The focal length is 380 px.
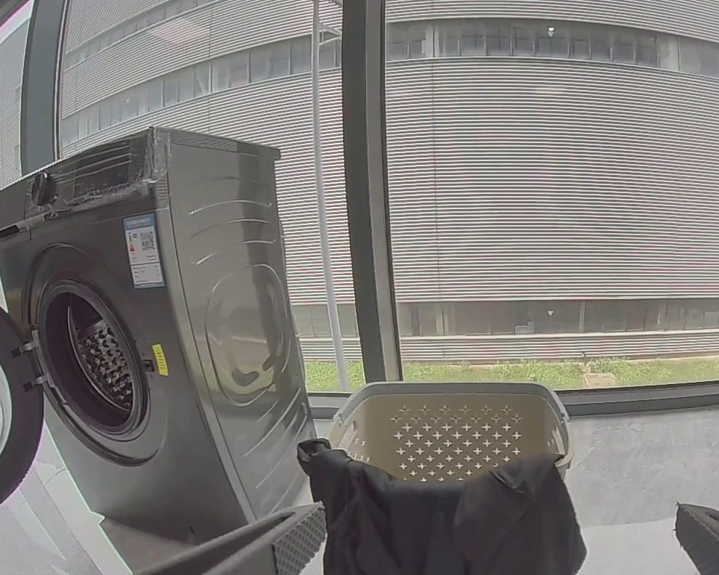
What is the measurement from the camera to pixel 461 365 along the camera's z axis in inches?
46.56

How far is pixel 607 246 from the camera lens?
3.138 ft

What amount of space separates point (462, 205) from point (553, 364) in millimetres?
592

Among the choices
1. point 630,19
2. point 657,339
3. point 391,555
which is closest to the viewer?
point 391,555

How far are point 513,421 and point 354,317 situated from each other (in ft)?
2.22

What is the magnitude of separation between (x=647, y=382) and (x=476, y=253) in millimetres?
758

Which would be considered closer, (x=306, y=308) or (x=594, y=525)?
(x=594, y=525)

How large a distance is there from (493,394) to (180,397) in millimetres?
560

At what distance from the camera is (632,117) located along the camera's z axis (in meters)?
0.85

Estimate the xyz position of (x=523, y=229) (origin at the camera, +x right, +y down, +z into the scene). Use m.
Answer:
(0.467, -0.177, 1.026)

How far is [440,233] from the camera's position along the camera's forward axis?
110.4 cm

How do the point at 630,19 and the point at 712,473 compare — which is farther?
the point at 630,19

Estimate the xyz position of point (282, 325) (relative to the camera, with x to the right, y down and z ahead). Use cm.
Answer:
(-18.5, 8.8, 92.5)

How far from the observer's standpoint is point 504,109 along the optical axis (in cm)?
96.3

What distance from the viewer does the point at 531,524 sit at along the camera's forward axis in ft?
1.25

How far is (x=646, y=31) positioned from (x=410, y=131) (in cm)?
77.0

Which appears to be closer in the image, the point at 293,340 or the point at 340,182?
the point at 293,340

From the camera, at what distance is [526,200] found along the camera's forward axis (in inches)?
39.55

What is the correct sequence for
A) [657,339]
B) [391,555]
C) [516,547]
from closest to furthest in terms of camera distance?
[516,547], [391,555], [657,339]

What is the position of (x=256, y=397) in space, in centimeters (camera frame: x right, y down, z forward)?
(-22.1, 22.3, 79.5)

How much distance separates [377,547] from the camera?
0.46 metres

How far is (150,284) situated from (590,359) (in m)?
1.18

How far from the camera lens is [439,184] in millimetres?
1072
